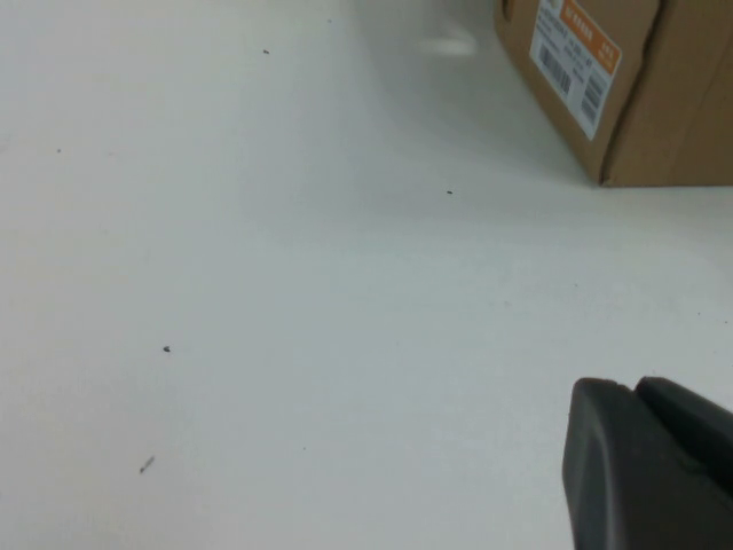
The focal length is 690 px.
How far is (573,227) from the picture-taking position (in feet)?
1.143

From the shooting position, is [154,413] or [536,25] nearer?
[154,413]

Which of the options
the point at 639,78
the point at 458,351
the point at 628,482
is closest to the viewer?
the point at 628,482

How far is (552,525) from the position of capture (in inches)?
9.05

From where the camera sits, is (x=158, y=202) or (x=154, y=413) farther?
(x=158, y=202)

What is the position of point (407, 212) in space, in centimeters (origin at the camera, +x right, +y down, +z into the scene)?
(2.3, -3.9, 34.9)

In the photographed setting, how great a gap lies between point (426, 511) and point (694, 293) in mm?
172

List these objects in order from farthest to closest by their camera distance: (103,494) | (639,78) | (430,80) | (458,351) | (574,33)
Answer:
(430,80) → (574,33) → (639,78) → (458,351) → (103,494)

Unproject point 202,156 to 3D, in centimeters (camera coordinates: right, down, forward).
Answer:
(-8.6, -7.2, 37.3)

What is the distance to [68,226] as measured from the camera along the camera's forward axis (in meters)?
0.323

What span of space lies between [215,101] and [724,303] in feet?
0.964

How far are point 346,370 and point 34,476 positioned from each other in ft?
0.371

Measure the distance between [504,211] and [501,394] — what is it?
120 mm

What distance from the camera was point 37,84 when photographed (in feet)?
1.364

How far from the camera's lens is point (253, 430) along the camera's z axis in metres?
0.249

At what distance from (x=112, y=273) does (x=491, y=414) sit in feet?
0.559

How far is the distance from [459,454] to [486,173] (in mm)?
183

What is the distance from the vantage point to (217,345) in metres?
0.276

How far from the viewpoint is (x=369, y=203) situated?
0.352 meters

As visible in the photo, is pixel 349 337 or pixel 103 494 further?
pixel 349 337

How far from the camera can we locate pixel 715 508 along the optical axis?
0.245ft

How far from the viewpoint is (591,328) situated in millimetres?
298

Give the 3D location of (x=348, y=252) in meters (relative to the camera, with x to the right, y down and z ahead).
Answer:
(-0.006, -0.018, 0.323)
